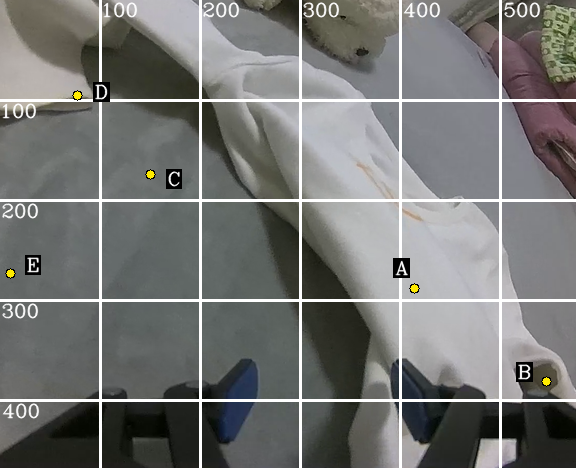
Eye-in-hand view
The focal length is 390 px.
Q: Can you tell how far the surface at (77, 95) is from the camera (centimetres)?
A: It's roughly 19.5cm from the lens.
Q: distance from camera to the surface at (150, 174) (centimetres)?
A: Its depth is about 20.0cm.
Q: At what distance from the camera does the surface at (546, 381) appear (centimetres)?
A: The depth is 21.7cm.
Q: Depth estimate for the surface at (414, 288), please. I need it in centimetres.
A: The camera is 18.0cm from the surface at (414, 288).
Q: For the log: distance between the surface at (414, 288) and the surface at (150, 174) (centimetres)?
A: Approximately 14.9cm.
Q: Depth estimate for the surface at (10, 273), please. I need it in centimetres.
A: I'd say 13.5cm.
